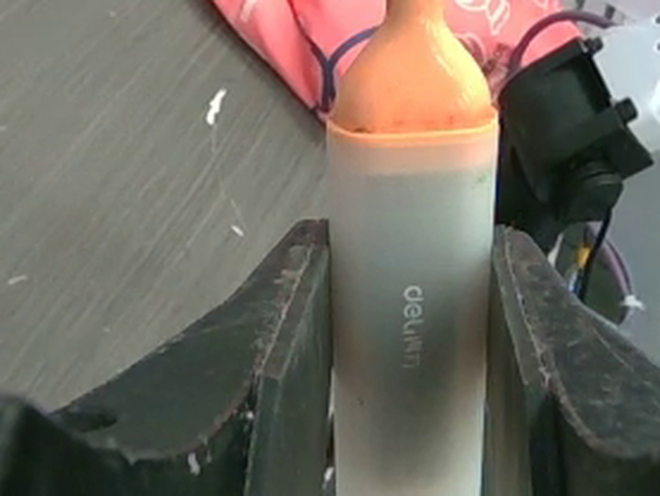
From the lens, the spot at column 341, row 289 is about 14 centimeters away.
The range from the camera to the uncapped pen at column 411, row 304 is 13 centimeters.
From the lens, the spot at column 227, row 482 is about 7 centimeters away.
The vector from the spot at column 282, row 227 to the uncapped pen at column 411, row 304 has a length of 44 centimeters.
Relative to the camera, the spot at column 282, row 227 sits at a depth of 57 centimeters.
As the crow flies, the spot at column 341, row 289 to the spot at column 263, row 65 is 51 centimeters.
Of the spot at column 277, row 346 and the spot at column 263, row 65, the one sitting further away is the spot at column 263, row 65.
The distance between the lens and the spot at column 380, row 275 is 13 centimeters.
